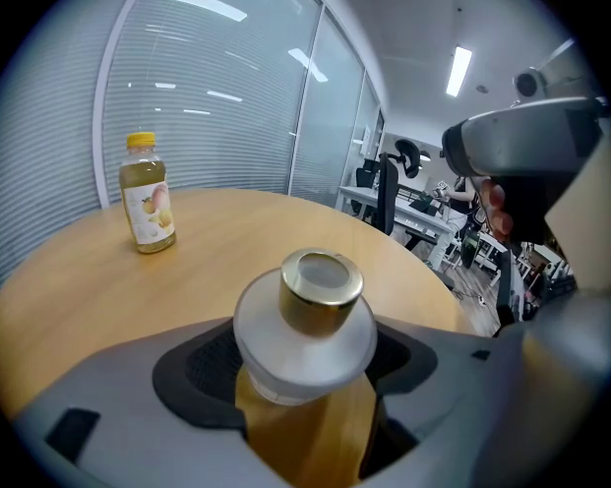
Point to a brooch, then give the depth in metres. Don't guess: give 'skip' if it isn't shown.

skip

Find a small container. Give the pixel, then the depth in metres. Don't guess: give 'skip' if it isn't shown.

(307, 324), 0.064 metres

